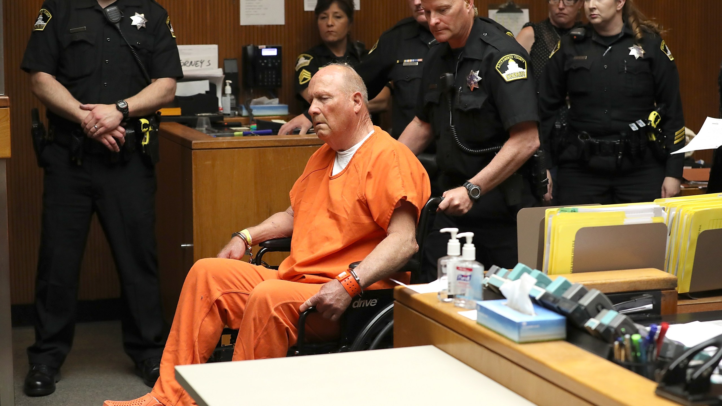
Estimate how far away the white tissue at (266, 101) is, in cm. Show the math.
Edges: (251, 101), (278, 100)
Actual span across the line of sight ≈ 13.8 cm
Span in pixels = √((278 − 251)² + (101 − 100)²) = 27 px
Focal length ≈ 1630 px
Depth = focal length × actual span / span in pixels = 1630 × 13.8 / 27 = 833.1 cm
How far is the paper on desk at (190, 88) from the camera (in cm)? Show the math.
Edges: (176, 90), (209, 87)
Actual span across the line of sight ≈ 16.4 cm
Span in pixels = √((209 − 176)² + (90 − 87)²) = 33 px
Depth = focal length × actual span / span in pixels = 1630 × 16.4 / 33 = 810.1 cm
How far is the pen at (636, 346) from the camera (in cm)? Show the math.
Edges: (635, 333), (639, 362)
Actual span across the line of sight ≈ 6.9 cm
Span in pixels = √((639 − 635)² + (362 − 333)²) = 29 px
Depth = focal length × actual span / span in pixels = 1630 × 6.9 / 29 = 387.8 cm
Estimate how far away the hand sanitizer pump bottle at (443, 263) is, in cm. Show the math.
Edges: (451, 227), (445, 301)
Actual span across the line of sight ≈ 22.7 cm
Span in pixels = √((451 − 445)² + (301 − 227)²) = 74 px
Depth = focal length × actual span / span in pixels = 1630 × 22.7 / 74 = 500.0 cm
